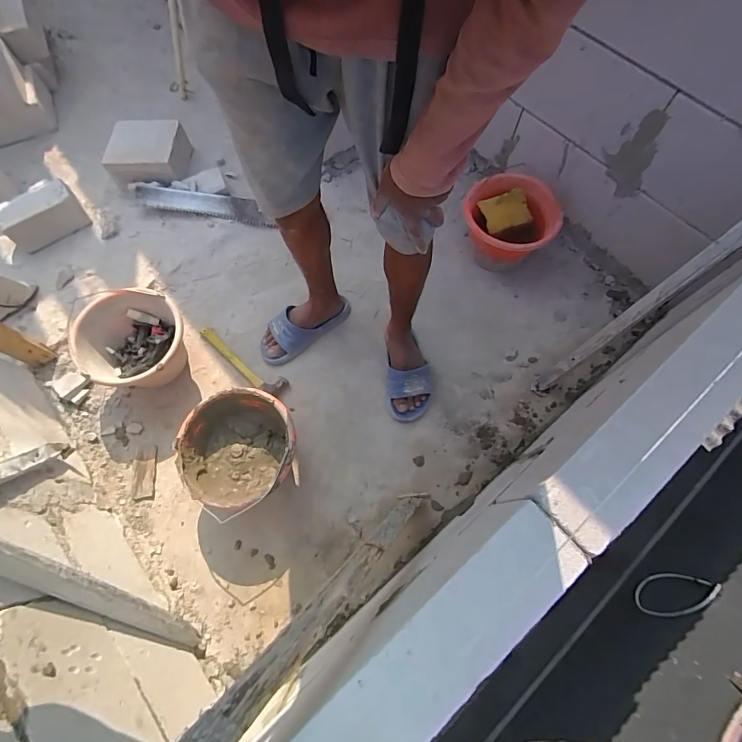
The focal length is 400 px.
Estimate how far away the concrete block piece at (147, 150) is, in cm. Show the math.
Endpoints: (103, 153), (192, 153)
Physical size ≈ 26.8 cm
Size in pixels = 192 − 103 = 89 px
Distance from the camera = focal length × physical size ÷ size in pixels = 400 × 26.8 ÷ 89 = 120.4 cm
